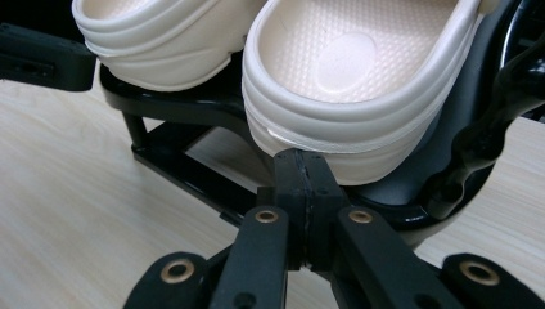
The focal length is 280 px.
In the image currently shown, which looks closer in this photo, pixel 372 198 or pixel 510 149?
pixel 372 198

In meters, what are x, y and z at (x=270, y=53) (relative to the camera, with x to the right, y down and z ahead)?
(-0.001, -0.048, 0.133)

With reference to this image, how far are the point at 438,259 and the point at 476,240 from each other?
46 millimetres

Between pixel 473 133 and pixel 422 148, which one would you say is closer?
pixel 473 133

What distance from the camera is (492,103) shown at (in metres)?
0.099

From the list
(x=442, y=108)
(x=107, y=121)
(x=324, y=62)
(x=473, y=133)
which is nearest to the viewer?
(x=473, y=133)

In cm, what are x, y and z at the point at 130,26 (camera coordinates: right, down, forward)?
(-7.1, -6.4, 13.9)

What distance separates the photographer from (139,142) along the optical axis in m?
0.282

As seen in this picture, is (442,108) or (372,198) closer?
(372,198)

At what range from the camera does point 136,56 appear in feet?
0.496

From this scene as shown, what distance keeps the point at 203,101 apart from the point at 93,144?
198 mm

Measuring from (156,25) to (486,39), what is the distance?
0.653 ft

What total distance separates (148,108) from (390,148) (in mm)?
160

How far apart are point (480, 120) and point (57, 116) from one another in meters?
0.414

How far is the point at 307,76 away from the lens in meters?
0.133

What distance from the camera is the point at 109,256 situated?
219 millimetres

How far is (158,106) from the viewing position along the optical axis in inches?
7.44

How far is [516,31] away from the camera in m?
0.169

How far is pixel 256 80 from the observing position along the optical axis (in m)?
0.107

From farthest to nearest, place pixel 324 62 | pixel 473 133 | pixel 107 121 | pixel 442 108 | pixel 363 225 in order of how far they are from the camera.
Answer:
1. pixel 107 121
2. pixel 442 108
3. pixel 324 62
4. pixel 473 133
5. pixel 363 225

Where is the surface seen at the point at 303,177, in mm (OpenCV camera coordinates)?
(10, 7, 85)

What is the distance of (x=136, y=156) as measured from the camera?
11.31 inches

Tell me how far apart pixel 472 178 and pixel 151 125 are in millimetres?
317
